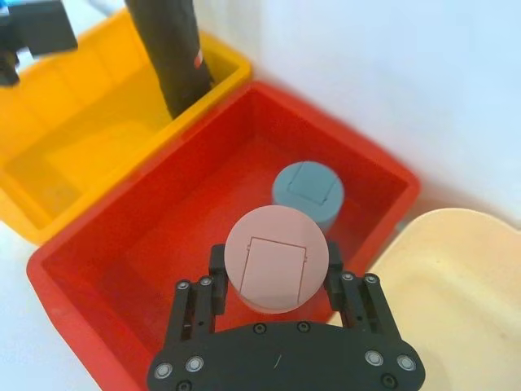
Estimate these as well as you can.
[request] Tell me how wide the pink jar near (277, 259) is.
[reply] Roughly 4.8 cm.
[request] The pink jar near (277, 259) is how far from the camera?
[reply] Roughly 14.8 cm.
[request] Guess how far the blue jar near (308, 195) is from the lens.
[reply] Roughly 22.1 cm.
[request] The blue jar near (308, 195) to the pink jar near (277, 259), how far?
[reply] Roughly 8.2 cm.
